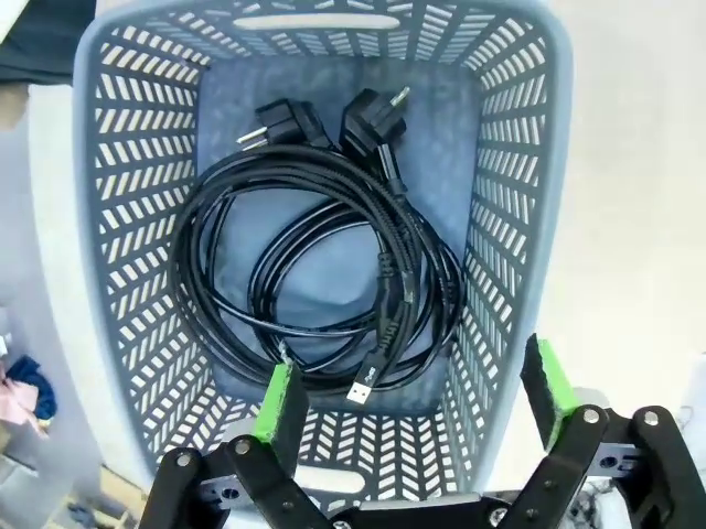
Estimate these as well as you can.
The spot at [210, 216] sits 0.26 m from the camera.
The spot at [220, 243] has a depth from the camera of 0.30 m.
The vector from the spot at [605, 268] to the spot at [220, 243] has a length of 0.30 m.
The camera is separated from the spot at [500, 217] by 0.21 m.
